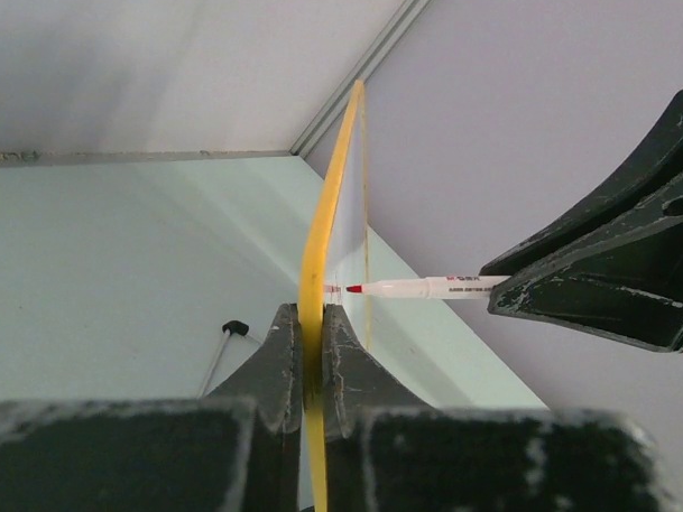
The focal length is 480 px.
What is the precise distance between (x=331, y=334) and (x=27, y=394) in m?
0.256

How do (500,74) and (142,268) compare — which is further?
(500,74)

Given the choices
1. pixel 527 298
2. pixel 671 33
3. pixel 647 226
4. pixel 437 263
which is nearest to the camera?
pixel 647 226

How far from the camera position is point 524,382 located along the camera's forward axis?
2.896 ft

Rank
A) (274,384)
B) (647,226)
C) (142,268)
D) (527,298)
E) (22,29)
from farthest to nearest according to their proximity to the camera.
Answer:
1. (142,268)
2. (22,29)
3. (527,298)
4. (647,226)
5. (274,384)

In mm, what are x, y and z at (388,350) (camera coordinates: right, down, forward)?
(58, 117, 602)

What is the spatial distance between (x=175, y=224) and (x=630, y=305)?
1.372 ft

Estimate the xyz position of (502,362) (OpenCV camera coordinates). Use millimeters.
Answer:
(272, 180, 825)

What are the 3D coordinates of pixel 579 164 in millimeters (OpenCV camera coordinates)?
(373, -145, 771)

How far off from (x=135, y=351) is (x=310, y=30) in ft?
1.595

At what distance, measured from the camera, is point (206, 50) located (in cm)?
52.2

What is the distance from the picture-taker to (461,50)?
0.795 meters

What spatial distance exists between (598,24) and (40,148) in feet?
2.507

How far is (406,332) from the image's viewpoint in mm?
675

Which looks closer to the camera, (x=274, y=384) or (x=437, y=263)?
(x=274, y=384)

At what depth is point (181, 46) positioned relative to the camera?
48.7cm

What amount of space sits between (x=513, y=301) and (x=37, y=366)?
0.928 ft

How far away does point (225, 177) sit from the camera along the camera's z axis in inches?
25.52

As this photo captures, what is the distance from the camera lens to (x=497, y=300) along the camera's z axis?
214 millimetres

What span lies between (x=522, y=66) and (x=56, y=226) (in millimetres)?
702

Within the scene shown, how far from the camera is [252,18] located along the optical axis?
0.538m

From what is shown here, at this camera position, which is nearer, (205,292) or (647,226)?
(647,226)

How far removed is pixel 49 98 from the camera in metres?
0.418
